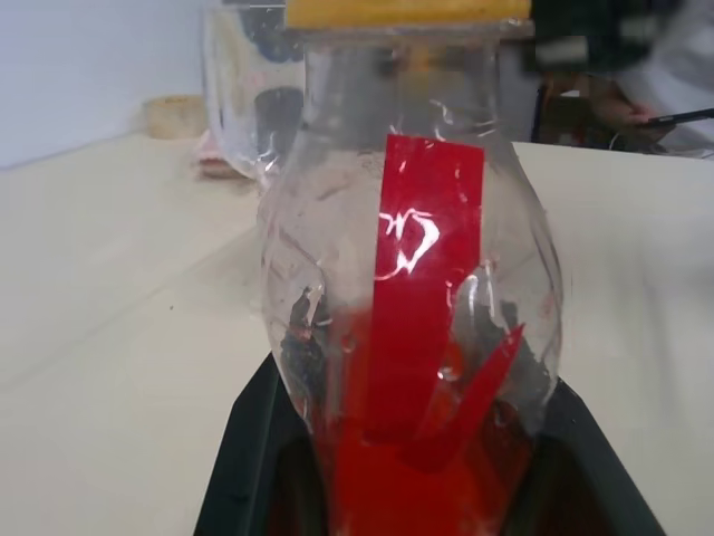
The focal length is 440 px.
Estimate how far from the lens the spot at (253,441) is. 0.061 m.
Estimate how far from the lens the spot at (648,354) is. 0.251 m.
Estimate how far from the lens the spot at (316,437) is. 0.063 m.
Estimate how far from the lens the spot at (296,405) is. 0.066 m.
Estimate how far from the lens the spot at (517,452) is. 0.063 m.
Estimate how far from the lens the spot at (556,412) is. 0.067 m.
